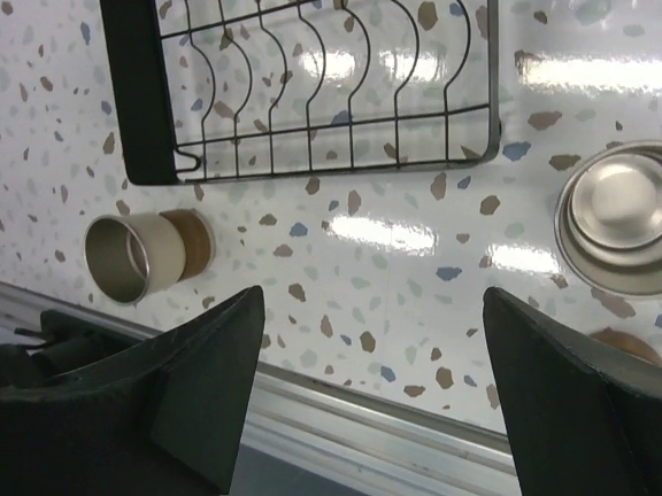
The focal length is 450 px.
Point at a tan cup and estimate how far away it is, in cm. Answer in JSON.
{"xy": [139, 240], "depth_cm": 35.7}
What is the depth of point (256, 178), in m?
0.386
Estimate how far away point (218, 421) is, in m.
0.106
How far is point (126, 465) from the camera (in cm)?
6.8
